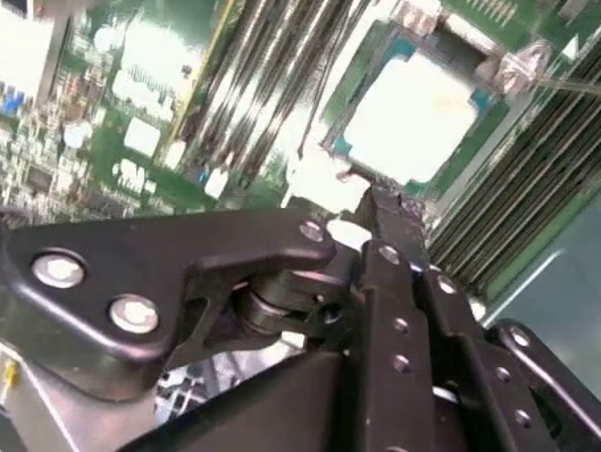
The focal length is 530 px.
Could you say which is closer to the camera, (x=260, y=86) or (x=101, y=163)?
(x=260, y=86)

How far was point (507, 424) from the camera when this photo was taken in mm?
76

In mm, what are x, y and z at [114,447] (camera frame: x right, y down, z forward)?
(-23, 27, 65)

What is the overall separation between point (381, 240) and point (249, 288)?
0.035m

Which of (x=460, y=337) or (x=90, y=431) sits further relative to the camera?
(x=460, y=337)

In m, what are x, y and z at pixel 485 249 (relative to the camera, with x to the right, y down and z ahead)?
(0.088, 0.011, 0.244)

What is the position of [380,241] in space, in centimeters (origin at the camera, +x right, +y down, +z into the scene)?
(1.9, 0.4, 12.4)

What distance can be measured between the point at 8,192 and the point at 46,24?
91mm

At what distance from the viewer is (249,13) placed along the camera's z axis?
0.668 feet

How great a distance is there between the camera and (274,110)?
0.222 m

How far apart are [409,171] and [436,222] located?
32 mm

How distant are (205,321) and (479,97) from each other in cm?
15.6

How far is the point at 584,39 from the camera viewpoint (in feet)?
0.640

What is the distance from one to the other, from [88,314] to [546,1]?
19.2 centimetres

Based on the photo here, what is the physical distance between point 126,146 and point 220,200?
47 mm

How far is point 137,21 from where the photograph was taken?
215 millimetres

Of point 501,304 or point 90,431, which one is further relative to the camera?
point 501,304

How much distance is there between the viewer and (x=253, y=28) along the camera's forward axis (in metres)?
0.206

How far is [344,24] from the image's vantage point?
203 mm

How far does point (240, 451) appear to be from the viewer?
6.2 centimetres

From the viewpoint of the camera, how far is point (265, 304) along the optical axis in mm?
109

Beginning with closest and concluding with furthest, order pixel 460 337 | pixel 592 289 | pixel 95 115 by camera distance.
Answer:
1. pixel 460 337
2. pixel 592 289
3. pixel 95 115

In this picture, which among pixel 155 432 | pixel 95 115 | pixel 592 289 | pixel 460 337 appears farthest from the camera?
pixel 95 115
